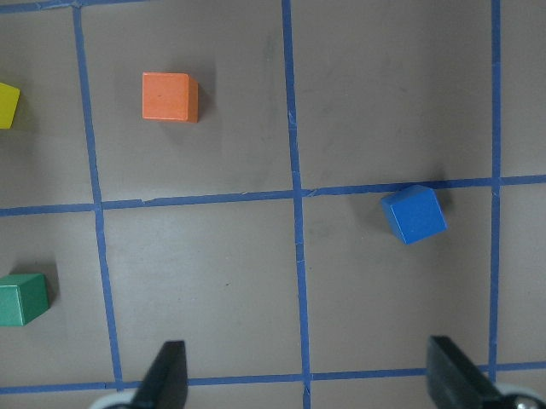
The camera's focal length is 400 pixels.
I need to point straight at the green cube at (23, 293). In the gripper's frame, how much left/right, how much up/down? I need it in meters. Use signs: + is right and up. -0.30, -0.08
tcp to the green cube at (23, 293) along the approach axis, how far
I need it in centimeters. 29
